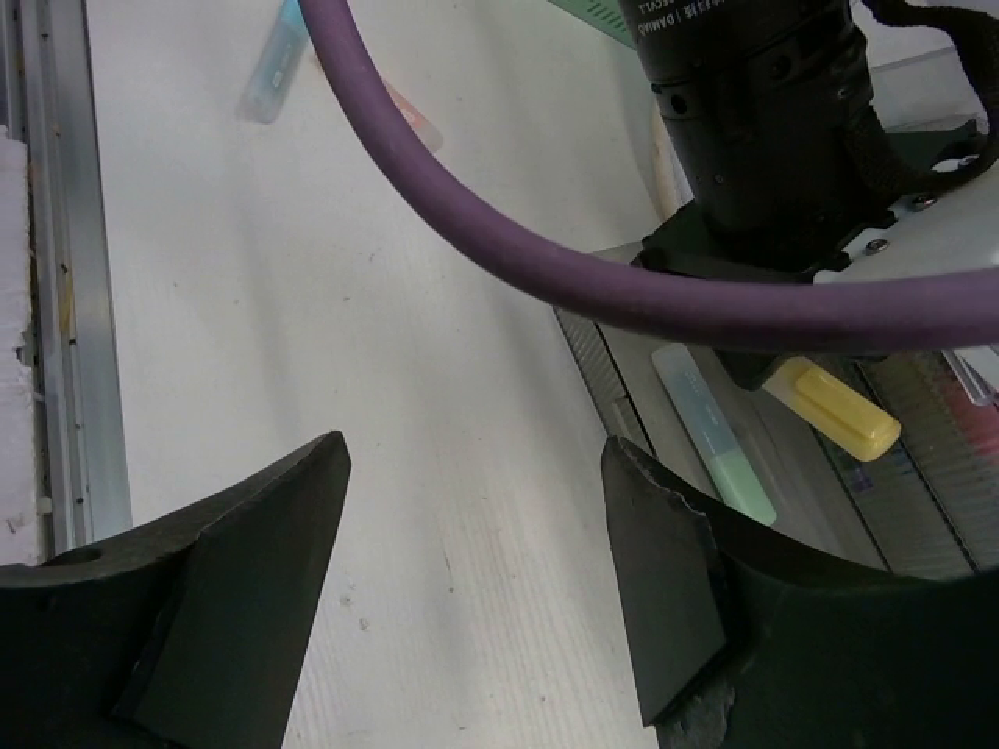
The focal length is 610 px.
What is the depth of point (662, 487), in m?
0.108
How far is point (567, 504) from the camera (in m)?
0.352
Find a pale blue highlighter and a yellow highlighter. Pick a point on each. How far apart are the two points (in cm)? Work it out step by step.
Pale blue highlighter: pixel (273, 64), depth ≈ 43.1 cm
Yellow highlighter: pixel (839, 409), depth ≈ 26.2 cm
Difference in the image plane ≈ 38.9 cm
Depth difference = 43.1 - 26.2 = 16.9 cm
Total distance = √(difference in the image plane² + depth difference²) = √(38.9² + 16.9²) = 42.4 cm
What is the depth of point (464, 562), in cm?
33.3
